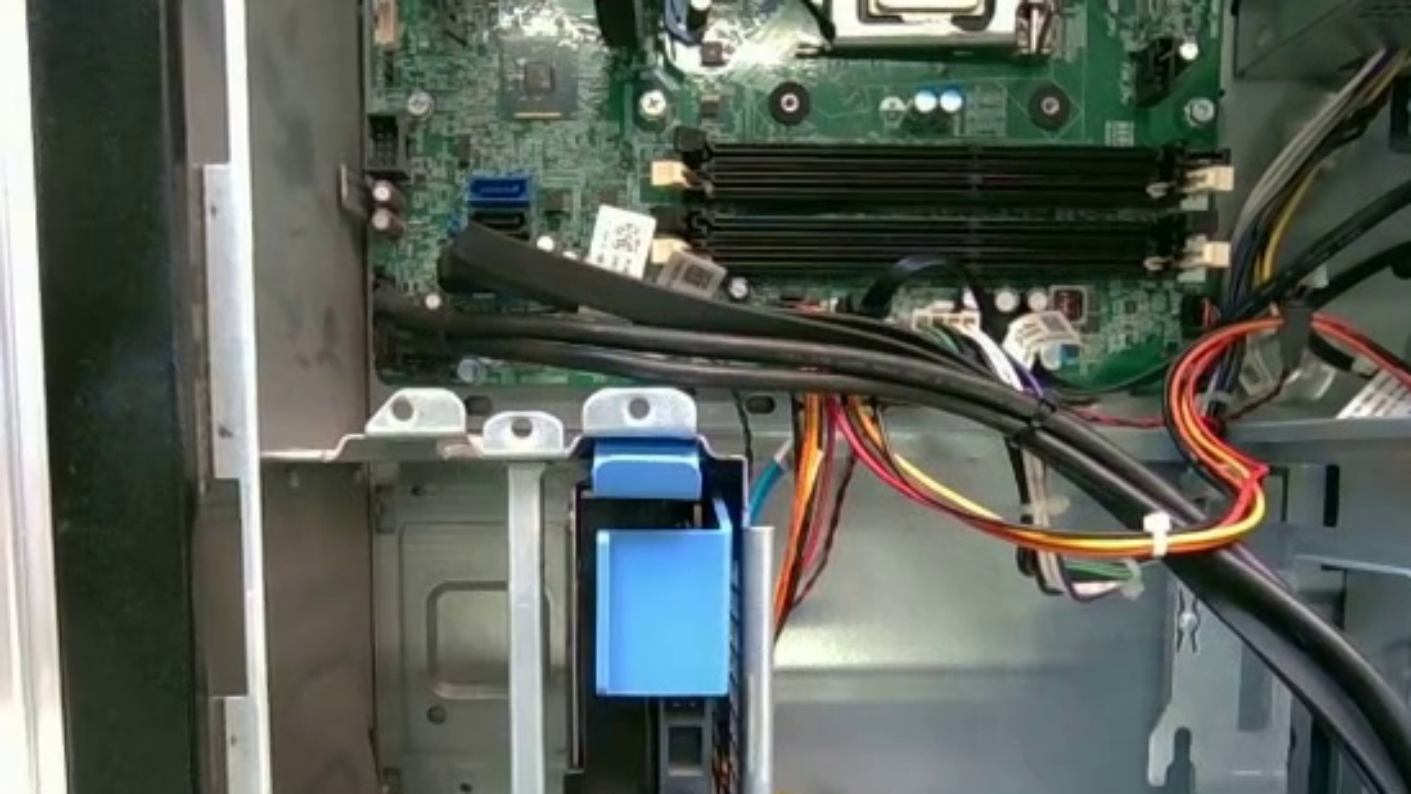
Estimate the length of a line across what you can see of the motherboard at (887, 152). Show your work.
True size ≈ 23.6 cm
Edge pixels: (368, 152), (1211, 152)
Apparent size = 1211 - 368 = 843 px
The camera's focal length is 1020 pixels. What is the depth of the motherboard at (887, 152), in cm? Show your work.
Distance = focal length × true size / apparent size = 1020 × 23.6 / 843 = 28.6 cm
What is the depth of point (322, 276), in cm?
25.3
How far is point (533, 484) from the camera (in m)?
0.16
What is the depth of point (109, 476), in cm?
14.0
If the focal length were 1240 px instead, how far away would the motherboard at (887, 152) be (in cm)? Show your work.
Distance = focal length × true size / apparent size = 1240 × 23.6 / 843 = 34.7 cm
